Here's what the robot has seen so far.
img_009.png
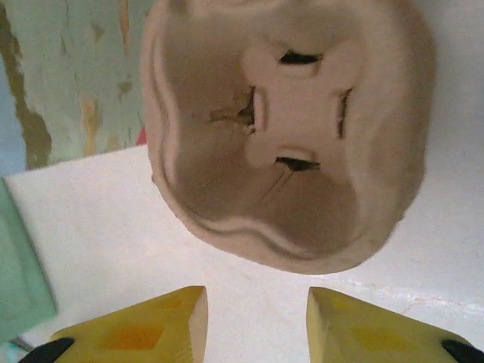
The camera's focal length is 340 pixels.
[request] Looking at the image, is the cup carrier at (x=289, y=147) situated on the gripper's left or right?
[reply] Right
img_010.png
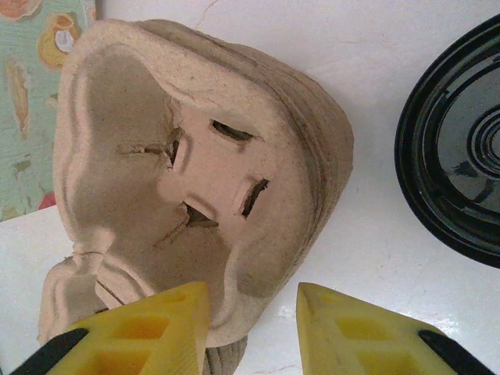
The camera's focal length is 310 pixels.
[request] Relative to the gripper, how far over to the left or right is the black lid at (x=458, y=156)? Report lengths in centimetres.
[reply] Right 8.3 centimeters
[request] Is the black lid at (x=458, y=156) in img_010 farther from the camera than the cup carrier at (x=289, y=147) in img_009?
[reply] No
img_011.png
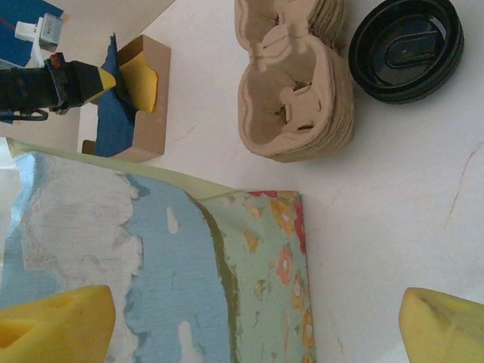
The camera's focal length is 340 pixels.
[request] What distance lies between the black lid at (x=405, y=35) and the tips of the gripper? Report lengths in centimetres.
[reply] 29.7 centimeters
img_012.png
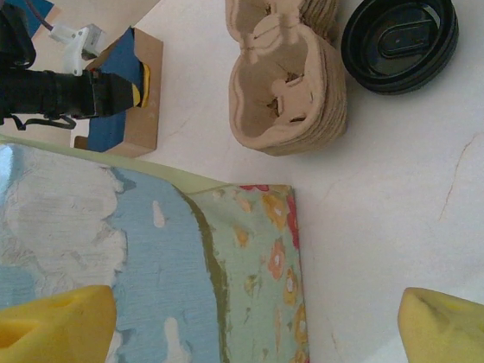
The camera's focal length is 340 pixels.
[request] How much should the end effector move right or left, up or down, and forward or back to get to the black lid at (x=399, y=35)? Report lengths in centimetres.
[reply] Right 12.3 centimeters, then up 5.5 centimeters, then forward 24.9 centimeters
